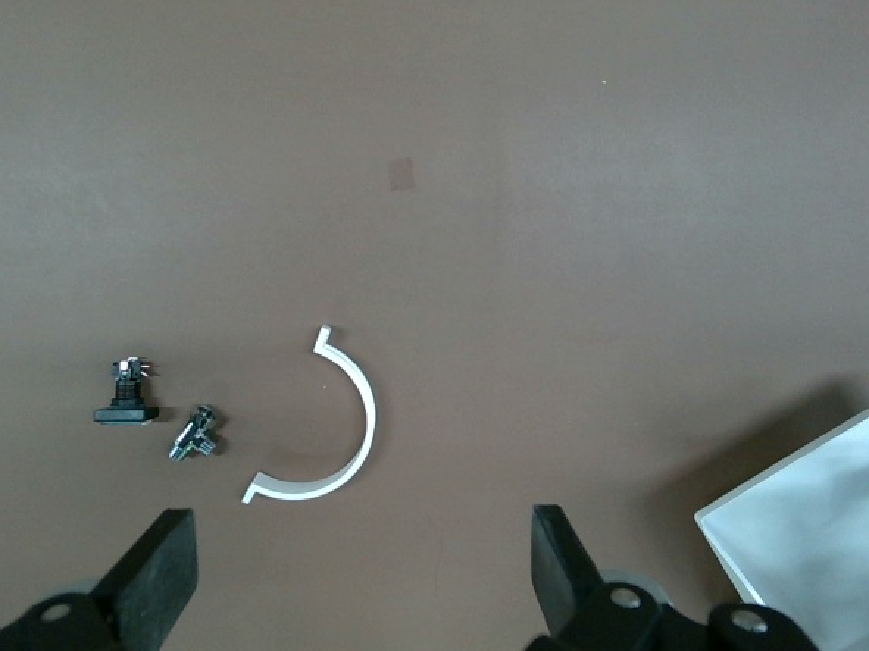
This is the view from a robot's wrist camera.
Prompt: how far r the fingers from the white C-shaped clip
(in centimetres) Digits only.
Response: 44.3

